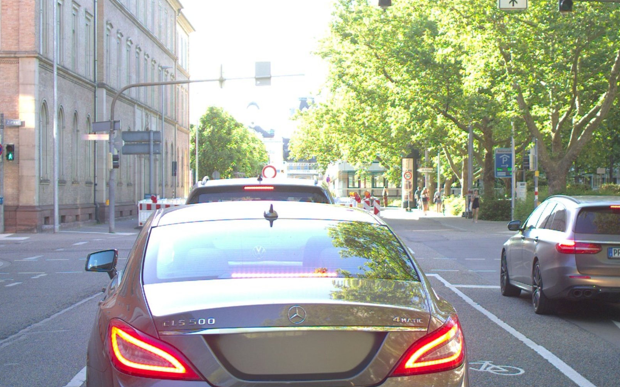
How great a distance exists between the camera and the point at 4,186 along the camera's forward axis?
44477mm

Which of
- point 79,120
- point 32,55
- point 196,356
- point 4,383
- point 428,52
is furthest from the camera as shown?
point 428,52

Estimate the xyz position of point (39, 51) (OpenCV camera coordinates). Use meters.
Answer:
(-9.02, -4.70, 44.30)

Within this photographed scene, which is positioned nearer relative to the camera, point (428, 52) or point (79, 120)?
point (79, 120)

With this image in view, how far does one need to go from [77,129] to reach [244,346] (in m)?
45.3

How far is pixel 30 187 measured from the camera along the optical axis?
44.5m

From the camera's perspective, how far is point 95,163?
54.0 metres

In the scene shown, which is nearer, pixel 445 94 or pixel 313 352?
pixel 313 352

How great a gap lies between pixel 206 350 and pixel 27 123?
131 ft

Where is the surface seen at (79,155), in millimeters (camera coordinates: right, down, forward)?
(-8737, -1448, 50280)

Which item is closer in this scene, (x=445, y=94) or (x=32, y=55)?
(x=32, y=55)

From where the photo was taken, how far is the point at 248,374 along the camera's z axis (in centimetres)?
565

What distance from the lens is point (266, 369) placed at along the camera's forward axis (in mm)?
5685

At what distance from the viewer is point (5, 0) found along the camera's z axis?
146ft

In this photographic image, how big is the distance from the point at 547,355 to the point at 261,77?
36475mm

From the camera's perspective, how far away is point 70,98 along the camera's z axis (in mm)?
44843

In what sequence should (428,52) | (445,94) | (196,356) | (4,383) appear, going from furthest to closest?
(445,94), (428,52), (4,383), (196,356)

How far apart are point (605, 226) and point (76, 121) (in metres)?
37.1

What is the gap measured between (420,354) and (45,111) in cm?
3981

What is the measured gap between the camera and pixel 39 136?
146ft

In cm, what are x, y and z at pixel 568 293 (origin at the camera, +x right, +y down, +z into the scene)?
(304, 117, 1554)

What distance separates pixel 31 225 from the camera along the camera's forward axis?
1745 inches

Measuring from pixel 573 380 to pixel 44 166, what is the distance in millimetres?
35631
